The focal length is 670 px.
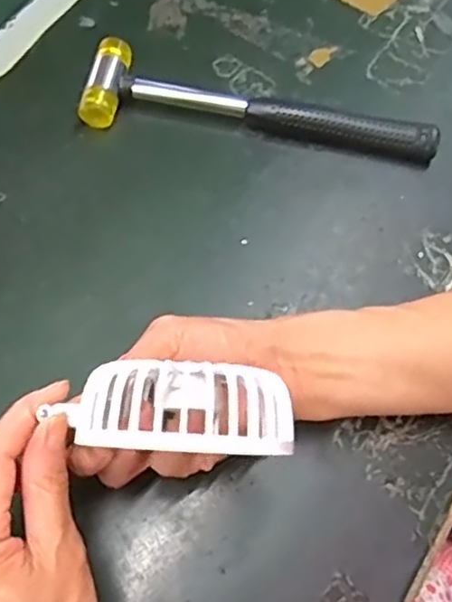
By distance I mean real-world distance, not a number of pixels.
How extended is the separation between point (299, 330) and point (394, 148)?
0.562ft

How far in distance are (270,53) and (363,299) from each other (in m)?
0.198

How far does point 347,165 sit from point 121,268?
6.65 inches

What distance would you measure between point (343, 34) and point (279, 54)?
5.6 centimetres

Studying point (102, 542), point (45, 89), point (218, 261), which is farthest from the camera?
point (45, 89)

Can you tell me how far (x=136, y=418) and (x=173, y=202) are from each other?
21.5cm

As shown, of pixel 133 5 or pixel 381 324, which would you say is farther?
pixel 133 5

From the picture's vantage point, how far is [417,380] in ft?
1.182

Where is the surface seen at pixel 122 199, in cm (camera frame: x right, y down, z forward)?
(-6.7, -6.6, 43.4)

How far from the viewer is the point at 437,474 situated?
1.263ft

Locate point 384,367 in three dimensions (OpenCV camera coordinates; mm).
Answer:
(83, 35, 357)

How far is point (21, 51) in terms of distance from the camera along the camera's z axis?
49.0cm

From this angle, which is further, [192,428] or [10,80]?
[10,80]

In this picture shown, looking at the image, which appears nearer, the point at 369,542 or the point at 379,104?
the point at 369,542

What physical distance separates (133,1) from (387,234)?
0.261 metres

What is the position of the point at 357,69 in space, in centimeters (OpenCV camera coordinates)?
(9.6, -17.1, 49.3)

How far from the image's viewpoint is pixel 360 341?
1.176 ft

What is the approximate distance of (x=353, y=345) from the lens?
0.357 metres

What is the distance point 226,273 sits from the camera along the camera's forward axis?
0.422 m

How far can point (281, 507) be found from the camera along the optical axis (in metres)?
0.374

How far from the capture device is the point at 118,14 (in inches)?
19.67

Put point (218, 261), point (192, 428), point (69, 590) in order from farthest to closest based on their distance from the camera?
point (218, 261) → point (69, 590) → point (192, 428)

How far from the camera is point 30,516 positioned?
0.277m
